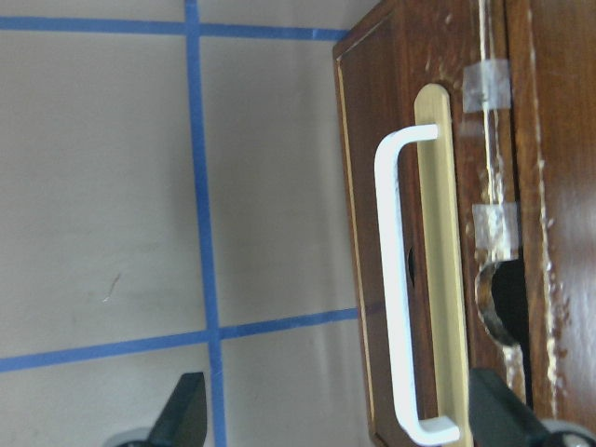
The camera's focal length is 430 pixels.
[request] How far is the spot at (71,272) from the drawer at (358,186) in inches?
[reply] 9.1 in.
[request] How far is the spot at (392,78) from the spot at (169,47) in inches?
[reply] 6.9 in.
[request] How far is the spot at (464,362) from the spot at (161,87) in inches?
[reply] 11.2 in.
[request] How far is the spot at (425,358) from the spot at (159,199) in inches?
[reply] 8.9 in.
